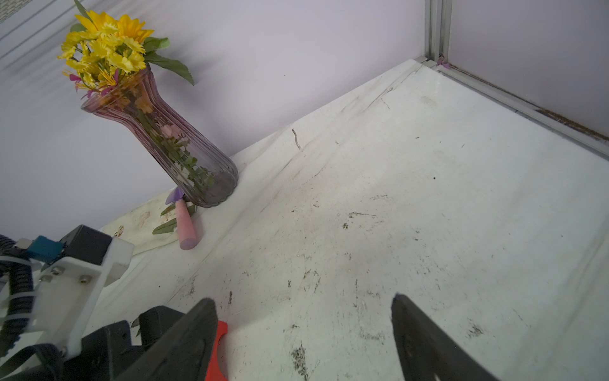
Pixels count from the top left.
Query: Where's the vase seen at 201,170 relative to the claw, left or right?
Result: left
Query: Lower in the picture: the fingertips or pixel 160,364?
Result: Pixel 160,364.
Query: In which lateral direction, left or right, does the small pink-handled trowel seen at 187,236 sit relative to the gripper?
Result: left
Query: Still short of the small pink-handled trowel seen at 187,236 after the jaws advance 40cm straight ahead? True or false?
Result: False.
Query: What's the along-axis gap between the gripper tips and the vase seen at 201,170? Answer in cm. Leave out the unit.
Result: 27.0
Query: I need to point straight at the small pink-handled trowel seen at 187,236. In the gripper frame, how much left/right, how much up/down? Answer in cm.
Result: 18.2 left; 14.0 down
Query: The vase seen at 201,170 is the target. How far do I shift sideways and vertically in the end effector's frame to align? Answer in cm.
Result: 16.2 left; 5.4 down
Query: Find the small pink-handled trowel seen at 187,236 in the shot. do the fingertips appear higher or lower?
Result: Lower.
